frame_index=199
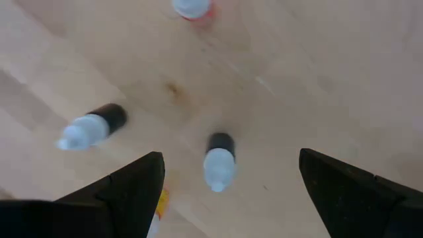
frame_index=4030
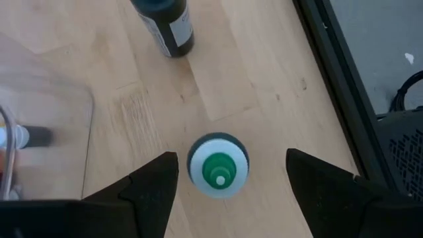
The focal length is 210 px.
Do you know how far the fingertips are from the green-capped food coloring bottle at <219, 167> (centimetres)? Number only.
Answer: 1.9
